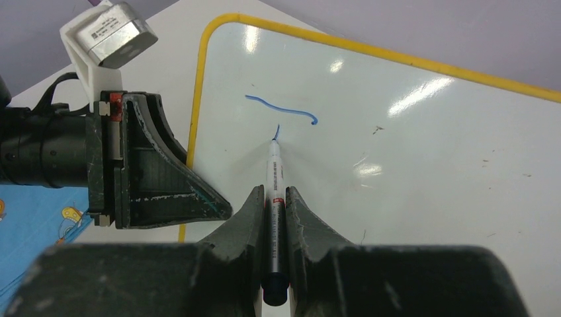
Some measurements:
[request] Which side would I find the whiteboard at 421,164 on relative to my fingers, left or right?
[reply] Right.
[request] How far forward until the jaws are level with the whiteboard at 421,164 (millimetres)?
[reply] 29 millimetres.
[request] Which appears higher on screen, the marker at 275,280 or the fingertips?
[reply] The fingertips.
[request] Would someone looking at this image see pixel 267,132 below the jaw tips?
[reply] No.
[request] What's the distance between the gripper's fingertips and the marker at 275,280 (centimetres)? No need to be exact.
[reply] 6 centimetres.
